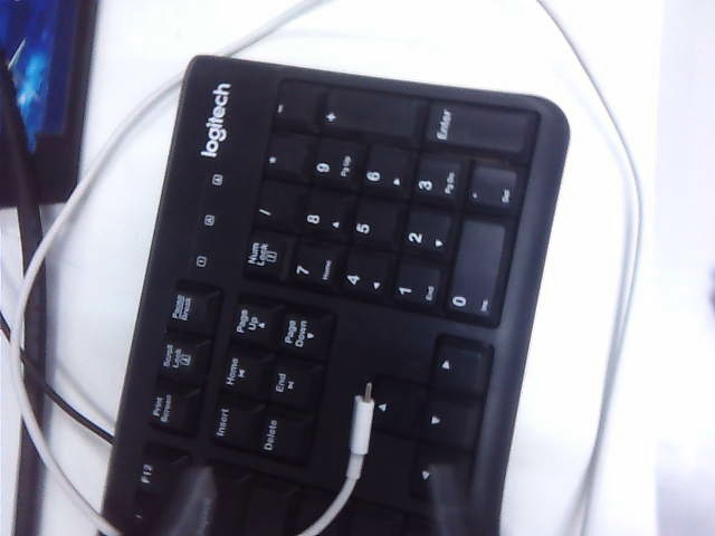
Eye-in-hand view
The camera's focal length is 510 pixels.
Is 4.9 cm more than the distance from the fingertips to the keyboard at <369, 168>?
No
